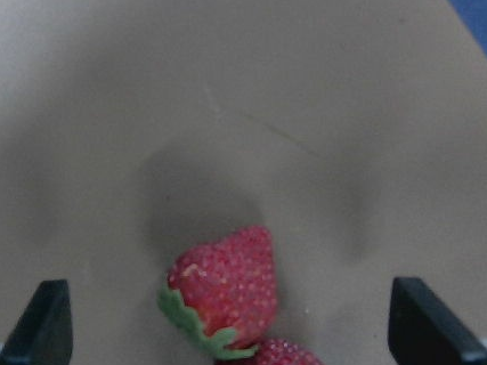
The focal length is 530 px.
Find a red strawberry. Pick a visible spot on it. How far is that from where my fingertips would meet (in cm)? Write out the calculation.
Where the fingertips would meet: at (227, 299), depth: about 15.9 cm
Red strawberry: at (219, 291), depth: about 13.1 cm
Ahead = object depth - fingertip depth = 13.1 - 15.9 = -2.8 cm
Right of the fingertips: about -0.4 cm
Down from the fingertips: about -0.9 cm
Straight-line distance = sqrt(ahead^2 + right^2 + down^2) = sqrt((-2.8)^2 + (-0.4)^2 + (-0.9)^2) = 3.0 cm
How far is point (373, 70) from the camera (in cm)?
14.7
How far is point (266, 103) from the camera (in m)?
0.15
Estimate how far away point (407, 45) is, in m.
0.14
